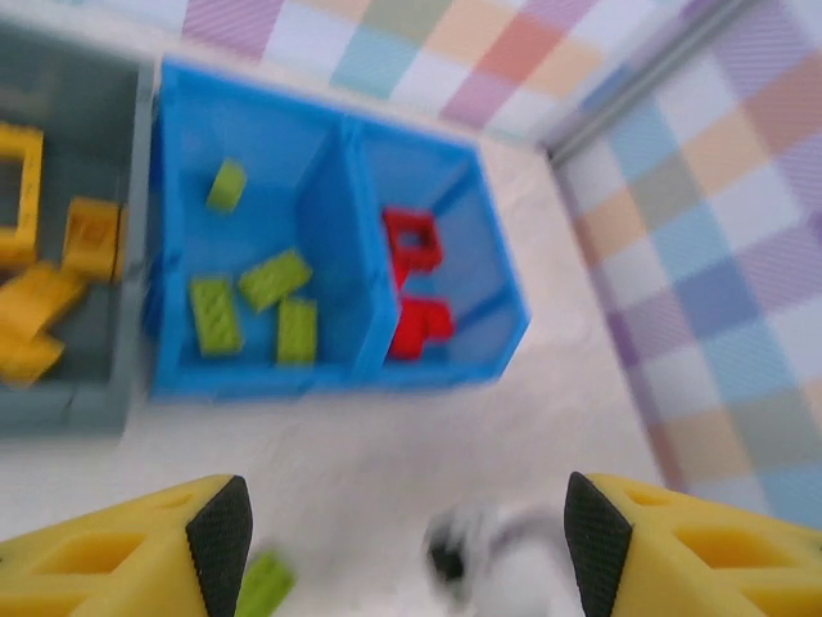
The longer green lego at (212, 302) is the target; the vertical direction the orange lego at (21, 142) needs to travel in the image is down.
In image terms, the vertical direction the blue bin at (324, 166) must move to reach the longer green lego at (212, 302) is down.
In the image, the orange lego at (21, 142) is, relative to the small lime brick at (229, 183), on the left.
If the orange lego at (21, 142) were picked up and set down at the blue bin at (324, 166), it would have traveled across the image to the right.
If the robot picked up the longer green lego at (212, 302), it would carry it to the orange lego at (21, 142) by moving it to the left in the frame.
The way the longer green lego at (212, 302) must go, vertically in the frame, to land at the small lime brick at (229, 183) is up.
